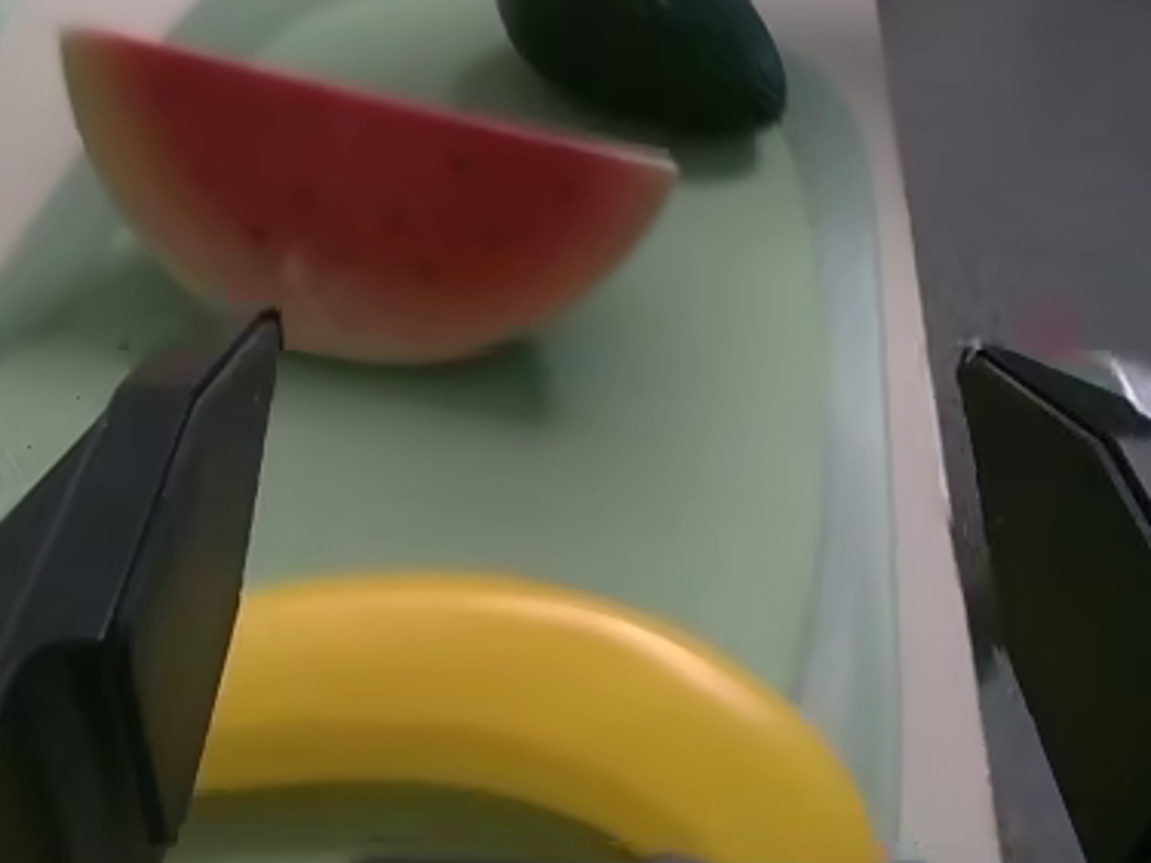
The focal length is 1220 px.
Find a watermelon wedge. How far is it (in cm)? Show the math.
Pixel: (409, 231)
Edges: (97, 167), (601, 277)
Span in pixels = sqrt((601 - 97)^2 + (277 - 167)^2) = 516 px
Actual span ≈ 10.9 cm
Depth = focal length * actual span / span in pixels = 1220 * 10.9 / 516 = 25.8 cm
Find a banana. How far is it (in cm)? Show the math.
Pixel: (566, 701)
Edges: (541, 807), (574, 594)
Span in pixels = sqrt((574 - 541)^2 + (807 - 594)^2) = 216 px
Actual span ≈ 3.5 cm
Depth = focal length * actual span / span in pixels = 1220 * 3.5 / 216 = 19.8 cm
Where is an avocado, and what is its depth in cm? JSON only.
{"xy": [627, 16], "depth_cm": 33.8}
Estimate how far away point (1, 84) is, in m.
0.343
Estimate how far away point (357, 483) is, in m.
0.260
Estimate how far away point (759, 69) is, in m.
0.348
